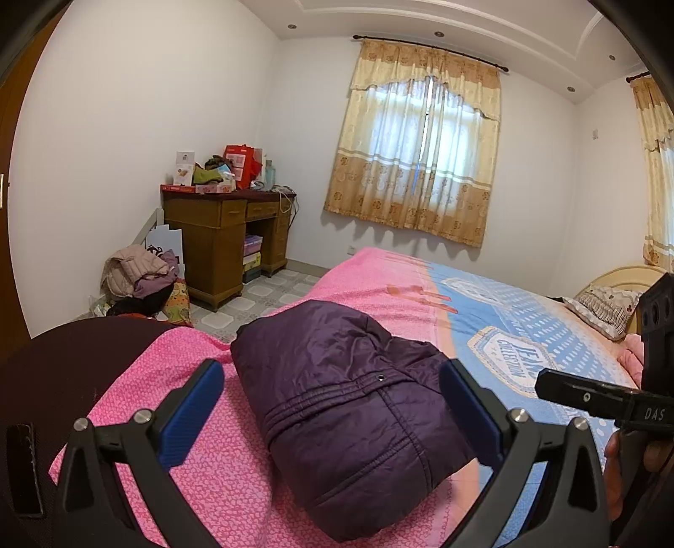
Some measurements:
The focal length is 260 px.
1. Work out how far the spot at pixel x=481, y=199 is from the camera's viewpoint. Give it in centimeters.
185.0 centimeters
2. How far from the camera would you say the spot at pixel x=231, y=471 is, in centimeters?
19.6 centimeters
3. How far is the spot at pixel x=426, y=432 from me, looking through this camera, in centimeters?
17.5 centimeters
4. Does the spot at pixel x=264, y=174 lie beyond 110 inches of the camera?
no
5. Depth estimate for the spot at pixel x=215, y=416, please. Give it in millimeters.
257 millimeters
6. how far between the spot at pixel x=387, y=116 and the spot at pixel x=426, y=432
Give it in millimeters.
2371 millimeters
